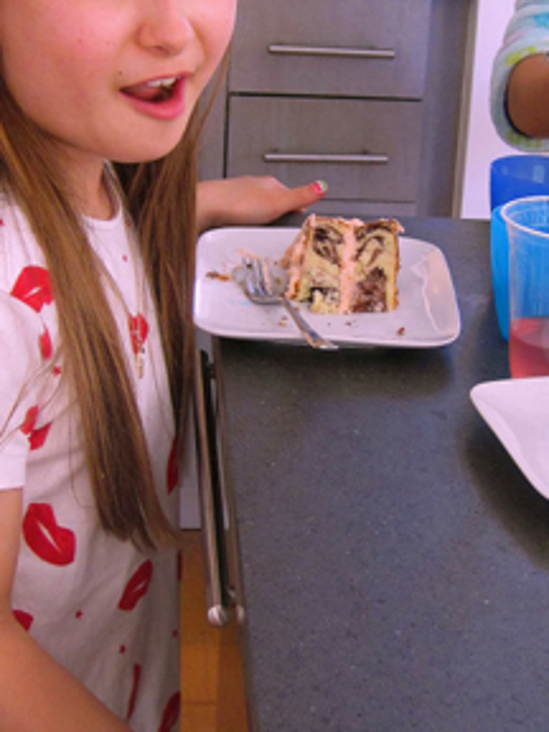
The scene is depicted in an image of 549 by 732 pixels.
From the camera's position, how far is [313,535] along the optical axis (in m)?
0.78

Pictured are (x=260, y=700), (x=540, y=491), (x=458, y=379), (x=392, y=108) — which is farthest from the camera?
(x=392, y=108)

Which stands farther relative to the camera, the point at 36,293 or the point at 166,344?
the point at 166,344

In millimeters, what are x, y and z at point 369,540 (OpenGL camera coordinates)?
(52, -95, -779)

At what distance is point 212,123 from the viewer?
2542 millimetres

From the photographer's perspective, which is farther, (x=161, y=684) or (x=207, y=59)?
(x=161, y=684)

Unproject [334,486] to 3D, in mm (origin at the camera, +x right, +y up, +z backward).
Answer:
(35, -71, -838)

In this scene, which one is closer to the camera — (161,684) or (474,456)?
(474,456)

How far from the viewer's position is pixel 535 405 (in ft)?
3.04

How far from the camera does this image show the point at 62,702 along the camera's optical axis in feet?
2.71

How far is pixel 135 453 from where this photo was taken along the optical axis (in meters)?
0.96

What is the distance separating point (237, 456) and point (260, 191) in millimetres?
464

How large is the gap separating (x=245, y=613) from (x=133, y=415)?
0.26 m

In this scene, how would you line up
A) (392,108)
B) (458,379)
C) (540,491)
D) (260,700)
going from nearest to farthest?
(260,700) < (540,491) < (458,379) < (392,108)

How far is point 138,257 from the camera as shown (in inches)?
42.3

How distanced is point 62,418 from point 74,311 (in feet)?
0.23

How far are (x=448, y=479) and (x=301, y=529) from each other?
111 millimetres

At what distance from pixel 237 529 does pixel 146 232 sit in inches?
14.0

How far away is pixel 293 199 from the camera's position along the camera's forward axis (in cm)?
130

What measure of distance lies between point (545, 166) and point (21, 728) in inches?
26.3

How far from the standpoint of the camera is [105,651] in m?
1.03

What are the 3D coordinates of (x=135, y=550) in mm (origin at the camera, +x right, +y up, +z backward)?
(-97, -129, -1010)

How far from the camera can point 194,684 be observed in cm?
219
